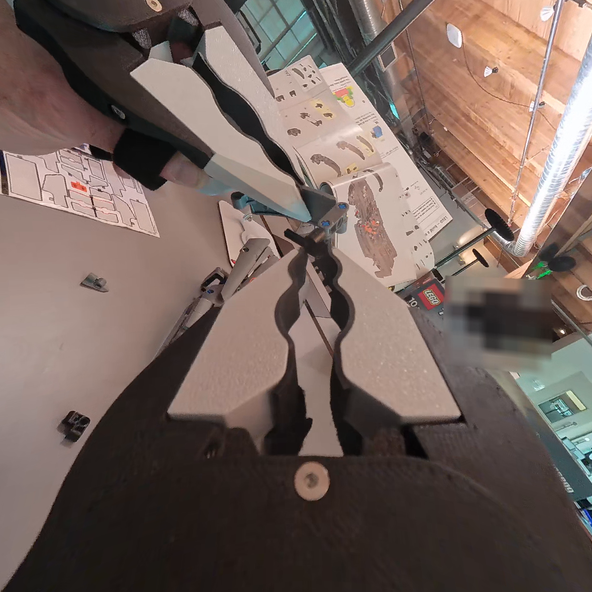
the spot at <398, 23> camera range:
925 mm.
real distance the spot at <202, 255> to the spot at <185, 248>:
29 mm.
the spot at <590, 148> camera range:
2708 mm.
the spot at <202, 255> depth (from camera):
472 mm.
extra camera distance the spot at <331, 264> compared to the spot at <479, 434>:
62 mm.
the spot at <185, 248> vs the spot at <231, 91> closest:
The spot at <231, 91>.
